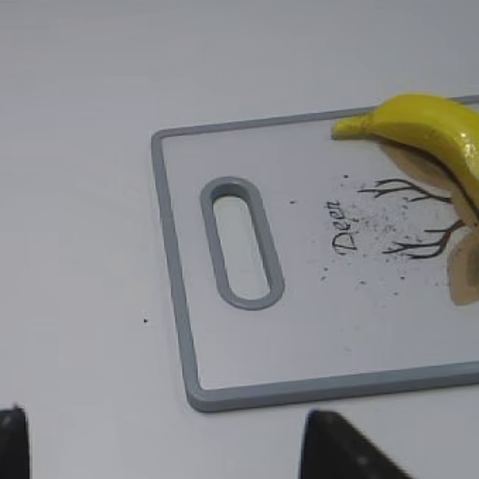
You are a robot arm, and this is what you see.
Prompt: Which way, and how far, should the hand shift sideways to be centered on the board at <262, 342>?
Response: Right by 2.3 inches.

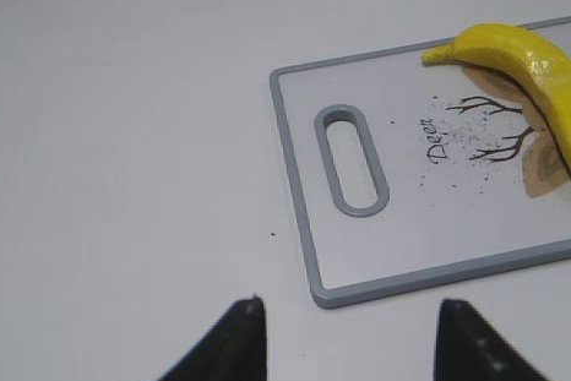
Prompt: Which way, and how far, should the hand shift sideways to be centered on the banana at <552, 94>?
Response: Right by 5.9 inches.

